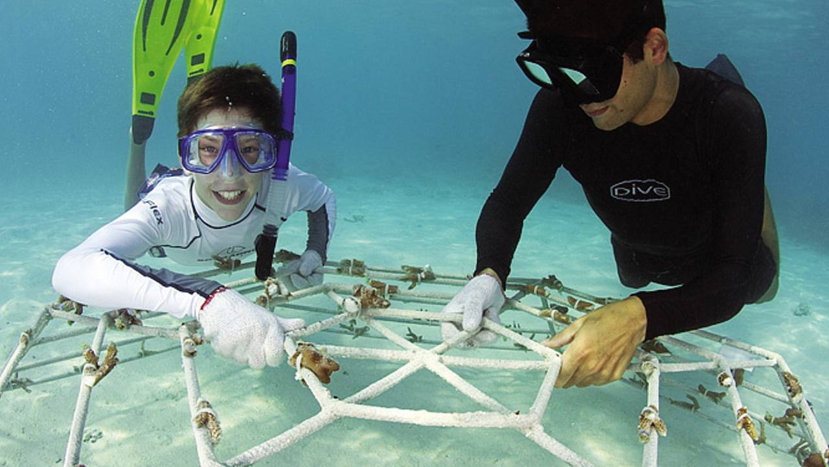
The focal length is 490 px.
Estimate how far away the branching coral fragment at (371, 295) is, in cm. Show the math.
Endpoints: (354, 286), (390, 305)
Real size ~ 5.6 cm
Size in pixels = sqrt((390 - 354)**2 + (305 - 286)**2) = 41 px
Distance = focal length * real size / size in pixels = 490 * 5.6 / 41 = 66.9 cm
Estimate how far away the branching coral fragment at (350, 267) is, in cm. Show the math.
Endpoints: (338, 264), (367, 269)
Real size ~ 5.3 cm
Size in pixels = sqrt((367 - 338)**2 + (269 - 264)**2) = 29 px
Distance = focal length * real size / size in pixels = 490 * 5.3 / 29 = 89.6 cm
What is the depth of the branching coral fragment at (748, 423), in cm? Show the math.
Endpoints: (737, 409), (757, 442)
Real size ~ 4.0 cm
Size in pixels = sqrt((757 - 737)**2 + (442 - 409)**2) = 39 px
Distance = focal length * real size / size in pixels = 490 * 4.0 / 39 = 50.3 cm
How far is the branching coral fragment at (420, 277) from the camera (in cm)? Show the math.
Endpoints: (402, 279), (435, 279)
Real size ~ 6.1 cm
Size in pixels = 435 - 402 = 33 px
Distance = focal length * real size / size in pixels = 490 * 6.1 / 33 = 90.6 cm
